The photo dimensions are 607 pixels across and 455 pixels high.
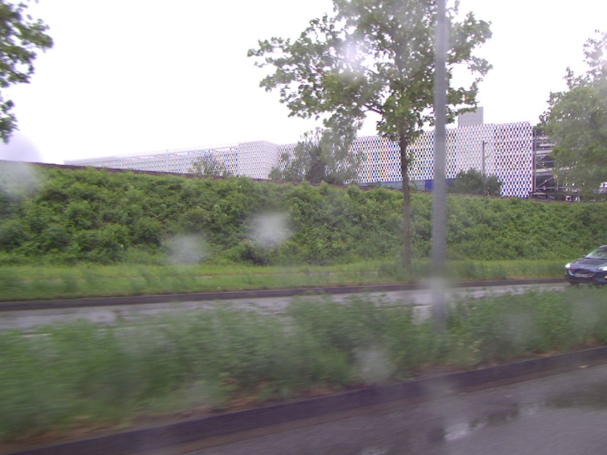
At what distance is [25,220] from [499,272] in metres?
21.7

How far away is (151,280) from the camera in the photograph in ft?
39.8

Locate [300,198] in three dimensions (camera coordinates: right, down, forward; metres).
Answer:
(-0.19, -1.98, 33.78)

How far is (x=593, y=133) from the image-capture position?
2240 centimetres

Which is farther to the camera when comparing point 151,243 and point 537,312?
point 151,243

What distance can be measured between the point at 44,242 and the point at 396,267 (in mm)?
16812

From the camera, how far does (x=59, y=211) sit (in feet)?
83.7

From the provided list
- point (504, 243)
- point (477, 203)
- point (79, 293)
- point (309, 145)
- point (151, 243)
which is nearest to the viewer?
point (79, 293)

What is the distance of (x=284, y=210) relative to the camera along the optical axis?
3145 centimetres

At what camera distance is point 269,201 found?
32056 millimetres

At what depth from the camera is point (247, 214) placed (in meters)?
30.7

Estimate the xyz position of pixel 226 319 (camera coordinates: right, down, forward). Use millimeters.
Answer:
(-813, 946, 5122)

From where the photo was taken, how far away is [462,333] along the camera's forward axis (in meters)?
6.16

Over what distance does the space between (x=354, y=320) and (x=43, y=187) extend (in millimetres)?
25969

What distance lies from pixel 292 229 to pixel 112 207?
1044cm

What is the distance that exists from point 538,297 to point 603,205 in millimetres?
54292

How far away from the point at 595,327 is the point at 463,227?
30821 millimetres

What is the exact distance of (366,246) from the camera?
29964 mm

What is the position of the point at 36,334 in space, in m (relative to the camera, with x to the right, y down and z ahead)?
(-5.86, 2.28, 10.85)

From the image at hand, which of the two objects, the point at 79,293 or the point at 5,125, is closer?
the point at 79,293

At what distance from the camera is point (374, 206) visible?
35.4 metres

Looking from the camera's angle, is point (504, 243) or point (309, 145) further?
point (309, 145)

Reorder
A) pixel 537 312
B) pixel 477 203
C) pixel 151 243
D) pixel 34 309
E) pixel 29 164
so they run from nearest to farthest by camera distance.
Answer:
pixel 537 312 < pixel 34 309 < pixel 151 243 < pixel 29 164 < pixel 477 203
